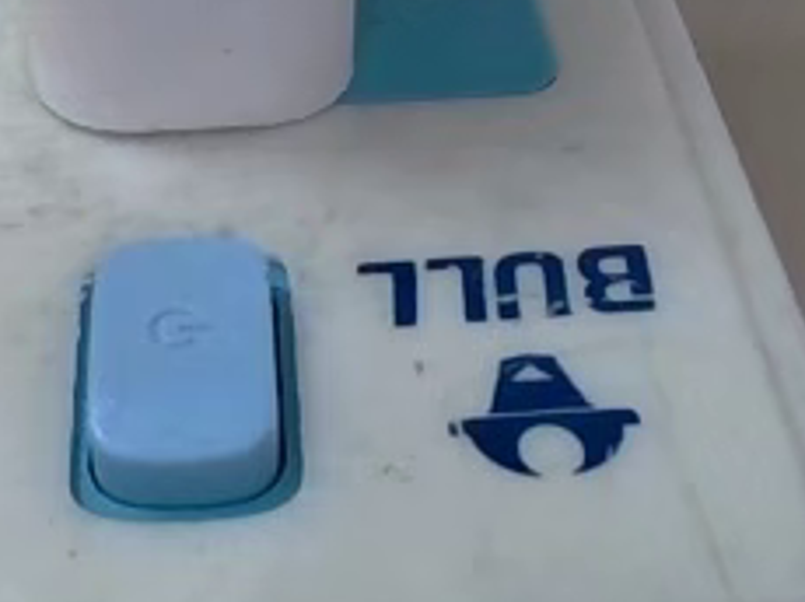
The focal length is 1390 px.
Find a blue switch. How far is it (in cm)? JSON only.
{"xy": [180, 379], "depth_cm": 7.6}
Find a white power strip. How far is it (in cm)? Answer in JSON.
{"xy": [351, 348], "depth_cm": 8.0}
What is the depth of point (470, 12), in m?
0.100
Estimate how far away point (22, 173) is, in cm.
9.1
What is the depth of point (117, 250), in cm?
8.2
